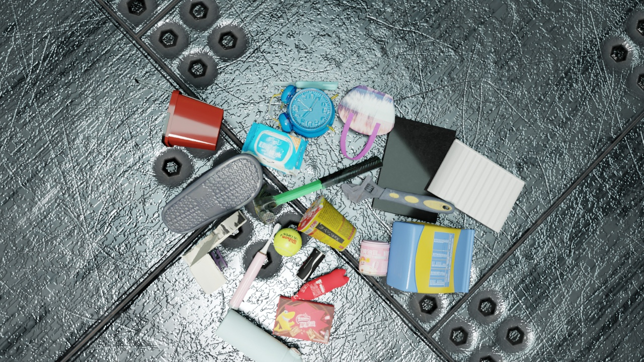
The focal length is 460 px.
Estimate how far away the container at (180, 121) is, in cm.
102.2
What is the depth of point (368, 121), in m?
1.062
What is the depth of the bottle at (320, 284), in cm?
107.7
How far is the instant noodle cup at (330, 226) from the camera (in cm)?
106.8
